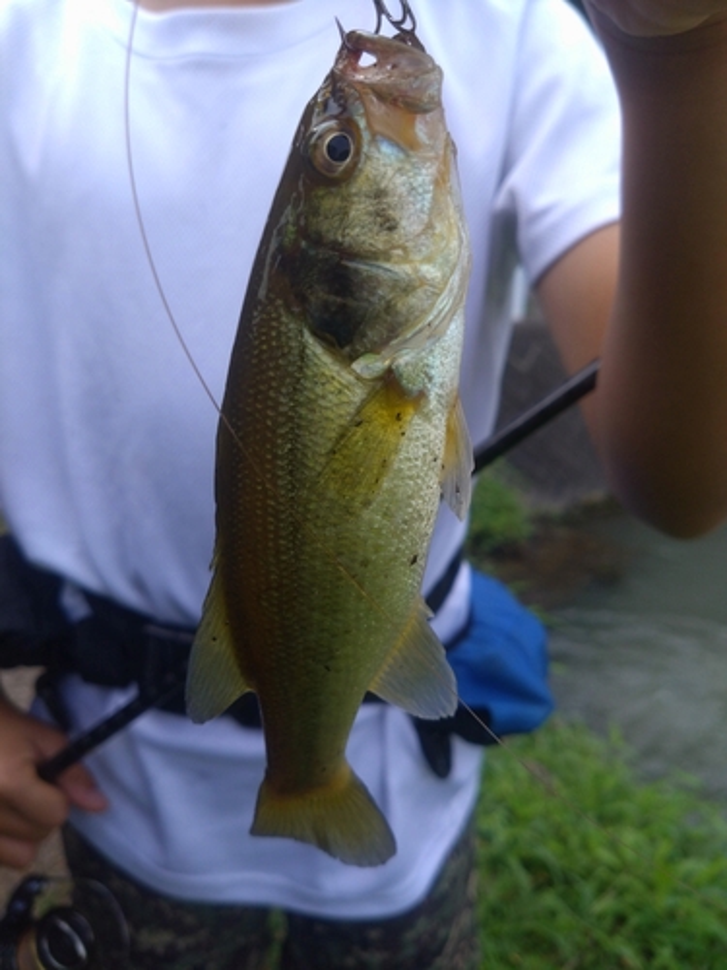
| camera depth of the blue cloth | 31 in |
| the black fishing rod/point <252, 522> closer to camera | point <252, 522> |
| measured depth of point <394, 470> | 21 in |
| estimated 3D distance, the blue cloth at <503, 660> to the black fishing rod at <177, 676> | 7 in |
| depth at point <361, 491> | 21 in |
| point <394, 470> to point <266, 43> dist | 9 in |
